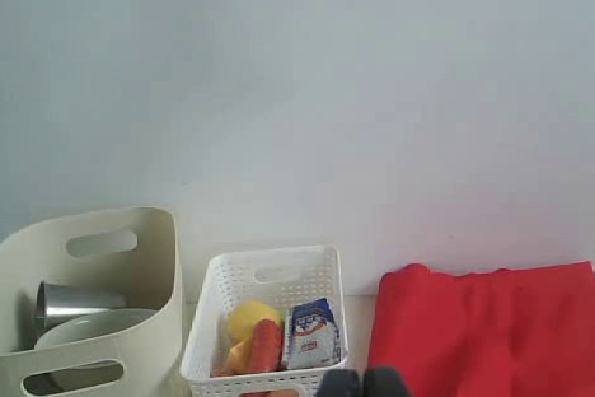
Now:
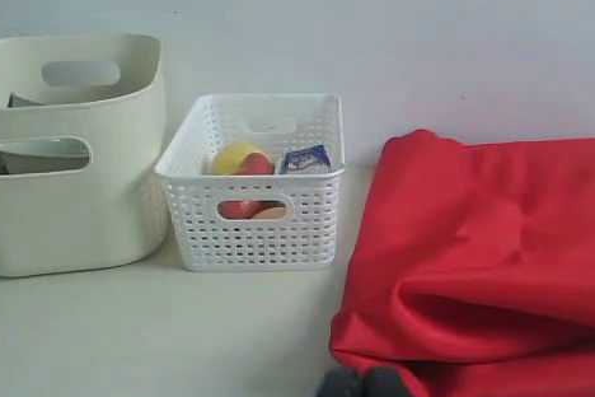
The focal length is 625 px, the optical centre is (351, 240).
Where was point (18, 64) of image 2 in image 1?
[45, 244]
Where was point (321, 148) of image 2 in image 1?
[324, 302]
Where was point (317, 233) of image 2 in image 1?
out of view
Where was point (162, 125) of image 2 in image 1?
[182, 318]
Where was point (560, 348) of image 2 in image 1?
out of view
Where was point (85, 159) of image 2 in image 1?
[119, 369]
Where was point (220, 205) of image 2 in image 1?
[240, 396]
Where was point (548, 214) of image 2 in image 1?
[534, 358]
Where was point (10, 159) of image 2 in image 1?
[54, 373]
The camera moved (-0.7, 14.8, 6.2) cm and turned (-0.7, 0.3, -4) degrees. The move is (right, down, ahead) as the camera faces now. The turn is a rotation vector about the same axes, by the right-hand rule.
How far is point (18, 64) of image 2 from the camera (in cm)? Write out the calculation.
In image 1: (45, 244)
Lens distortion: small
Without the rotation = (45, 244) rotated by (0.7, -0.3, 4) degrees = (42, 215)
Shift in y = 215 - 64 = 151 px
Pixels from centre = 215 - 240 = -25 px
Depth = (focal length × move down - pixels from centre × move ahead) / shift = (625 × 14.8 - (-25) × 6.2) / 151 = (9250 - (-155)) / 151 = 9405 / 151 = 62.3 cm
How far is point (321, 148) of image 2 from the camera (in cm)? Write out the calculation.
In image 1: (324, 302)
Lens distortion: small
Without the rotation = (324, 302) rotated by (0.7, -0.3, 4) degrees = (317, 292)
Shift in y = 292 - 148 = 144 px
Pixels from centre = 292 - 240 = 52 px
Depth = (focal length × move down - pixels from centre × move ahead) / shift = (625 × 14.8 - 52 × 6.2) / 144 = (9250 - 322.4) / 144 = 8927.6 / 144 = 62.0 cm
